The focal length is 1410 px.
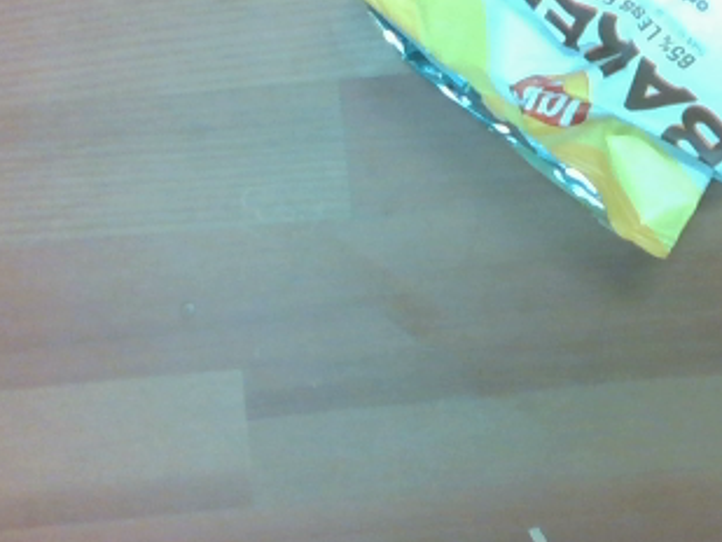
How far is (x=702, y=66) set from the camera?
0.360 meters

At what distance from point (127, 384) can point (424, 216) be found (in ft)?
0.331

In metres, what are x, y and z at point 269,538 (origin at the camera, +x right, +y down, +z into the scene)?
(-0.026, 0.079, 0.429)

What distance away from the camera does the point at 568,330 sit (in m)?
0.415

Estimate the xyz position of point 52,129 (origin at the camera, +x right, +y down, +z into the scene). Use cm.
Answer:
(-9.1, -4.2, 42.9)

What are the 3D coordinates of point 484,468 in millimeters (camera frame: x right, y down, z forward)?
(37, 58, 421)

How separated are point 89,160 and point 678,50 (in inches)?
7.01

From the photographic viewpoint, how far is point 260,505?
0.429 metres

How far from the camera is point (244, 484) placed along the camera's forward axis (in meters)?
0.429

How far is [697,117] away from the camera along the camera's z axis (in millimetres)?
370

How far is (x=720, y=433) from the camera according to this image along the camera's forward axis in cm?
41.2

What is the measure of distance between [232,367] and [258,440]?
23mm

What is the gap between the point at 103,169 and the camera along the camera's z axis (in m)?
0.428

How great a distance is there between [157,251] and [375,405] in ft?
0.259

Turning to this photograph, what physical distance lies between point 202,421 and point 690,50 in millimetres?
180

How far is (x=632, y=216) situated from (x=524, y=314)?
50 mm

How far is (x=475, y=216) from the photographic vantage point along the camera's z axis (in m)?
0.417

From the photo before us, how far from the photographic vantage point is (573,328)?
415 mm
